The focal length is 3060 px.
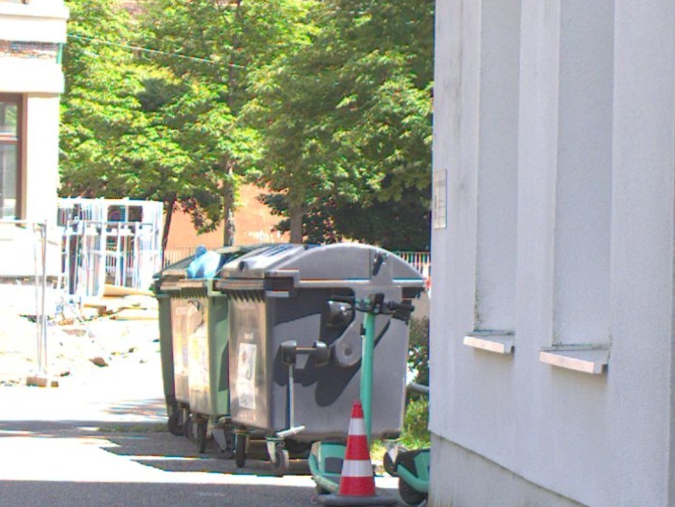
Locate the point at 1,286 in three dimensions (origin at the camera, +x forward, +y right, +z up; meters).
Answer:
(46.71, -5.15, -0.49)

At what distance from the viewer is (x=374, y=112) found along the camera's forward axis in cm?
6786

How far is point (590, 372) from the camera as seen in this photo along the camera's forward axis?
1128 centimetres

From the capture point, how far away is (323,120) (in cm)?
6888

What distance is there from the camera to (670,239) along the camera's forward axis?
9677 millimetres

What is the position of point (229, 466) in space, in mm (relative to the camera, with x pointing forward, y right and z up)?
(19788, -698, -1367)

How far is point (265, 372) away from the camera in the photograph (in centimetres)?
1931

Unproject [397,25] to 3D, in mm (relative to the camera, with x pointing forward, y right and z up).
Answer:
(68549, 1321, 5044)

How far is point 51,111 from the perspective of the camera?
192ft

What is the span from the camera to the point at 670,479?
9.59 metres

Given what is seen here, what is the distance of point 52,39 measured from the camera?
58366 mm

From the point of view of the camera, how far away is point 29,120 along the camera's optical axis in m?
60.2
